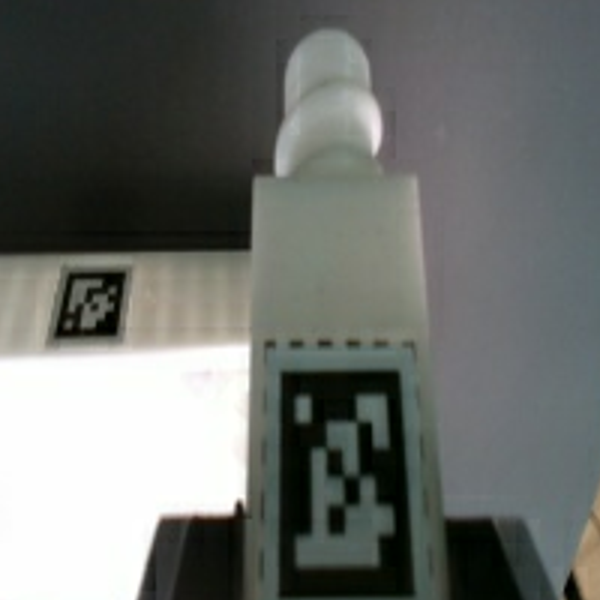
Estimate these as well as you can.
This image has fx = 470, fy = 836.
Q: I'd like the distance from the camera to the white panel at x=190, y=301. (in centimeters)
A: Approx. 17.4cm
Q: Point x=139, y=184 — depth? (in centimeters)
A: Approx. 17.1cm
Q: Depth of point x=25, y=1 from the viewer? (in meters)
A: Approx. 0.144m
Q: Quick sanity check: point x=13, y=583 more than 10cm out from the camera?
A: Yes
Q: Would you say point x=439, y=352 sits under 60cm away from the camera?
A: Yes
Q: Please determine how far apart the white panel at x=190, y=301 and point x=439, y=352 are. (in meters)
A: Approx. 0.117m
